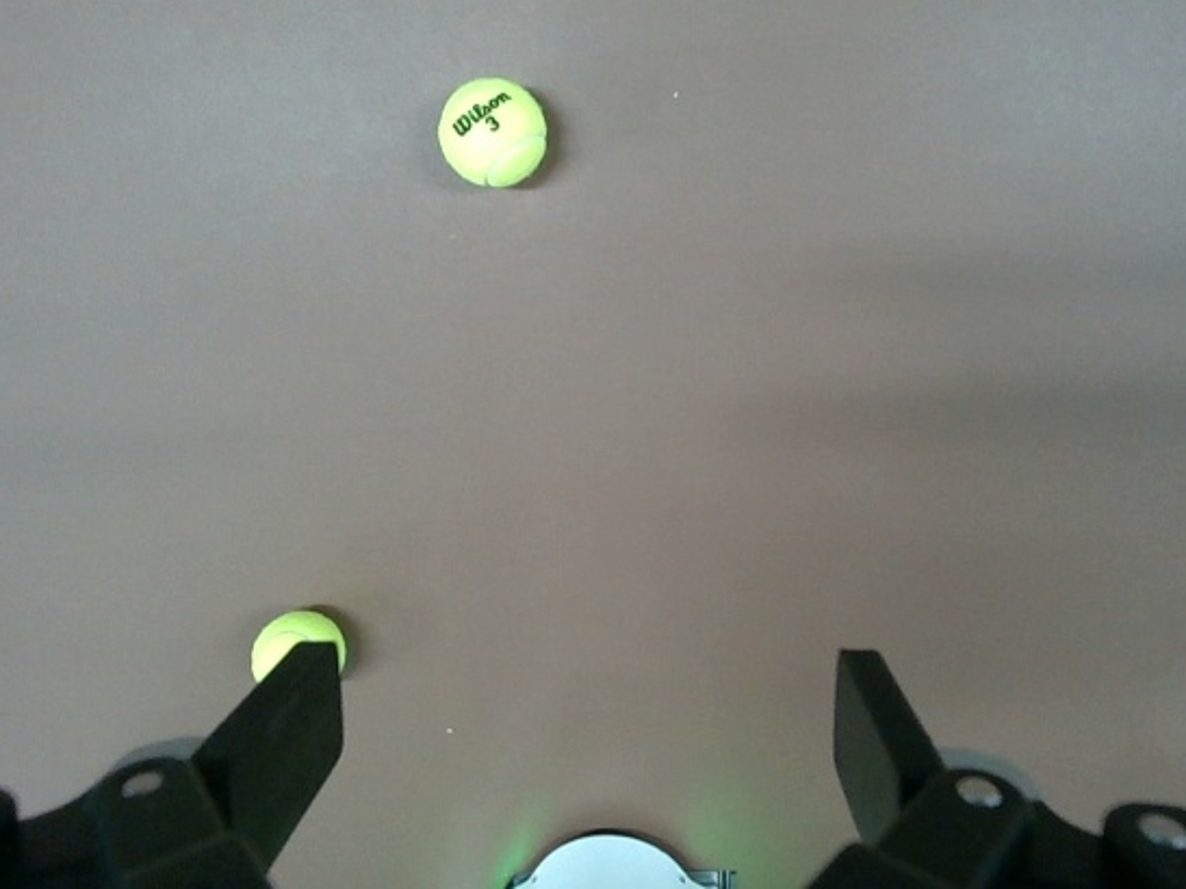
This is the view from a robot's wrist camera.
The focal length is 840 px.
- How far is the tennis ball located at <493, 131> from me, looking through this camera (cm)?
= 51.9
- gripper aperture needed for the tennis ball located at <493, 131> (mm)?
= 67
